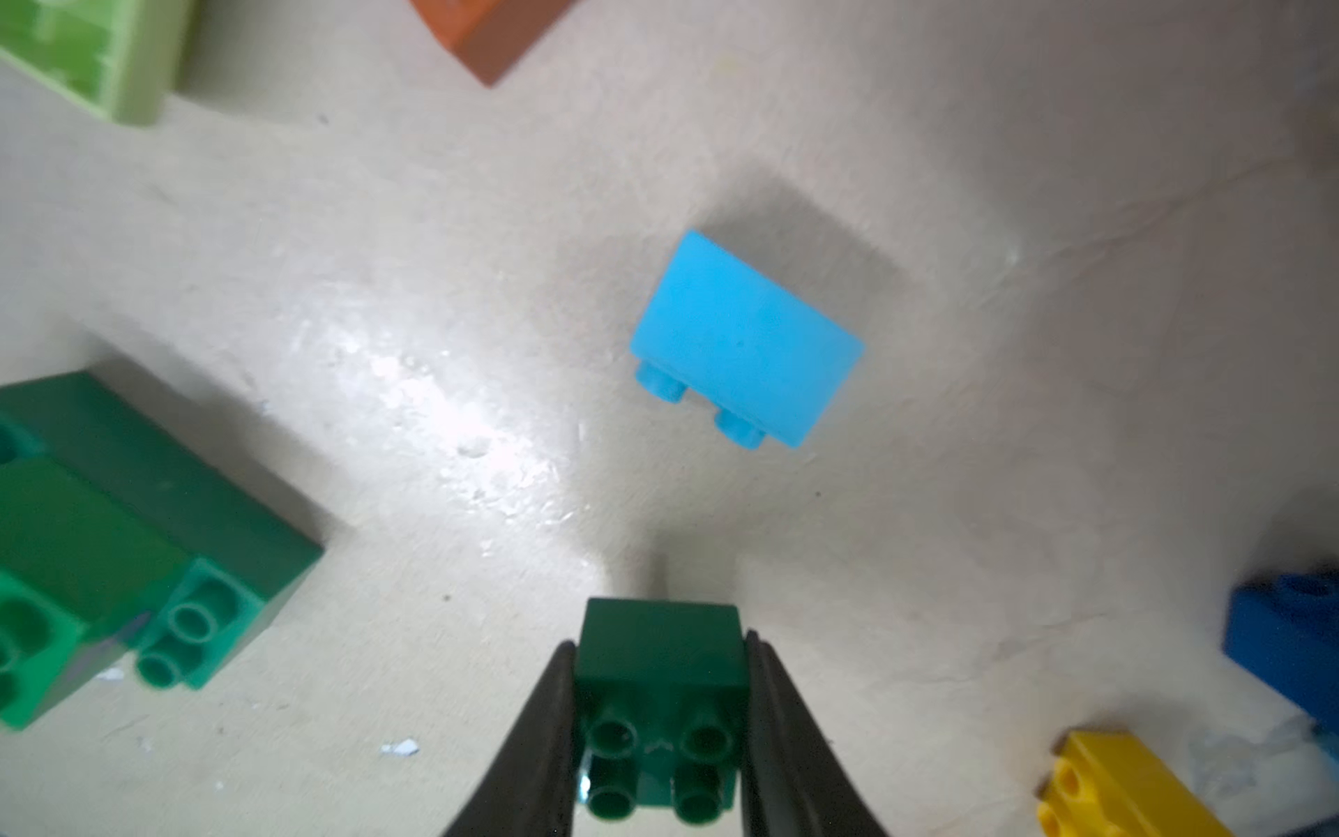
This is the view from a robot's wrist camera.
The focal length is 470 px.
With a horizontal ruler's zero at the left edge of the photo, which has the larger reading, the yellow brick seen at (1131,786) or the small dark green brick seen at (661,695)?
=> The yellow brick.
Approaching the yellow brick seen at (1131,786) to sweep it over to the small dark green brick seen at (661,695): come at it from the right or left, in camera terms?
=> Right.
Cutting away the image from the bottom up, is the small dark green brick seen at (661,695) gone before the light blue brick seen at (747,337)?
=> Yes.
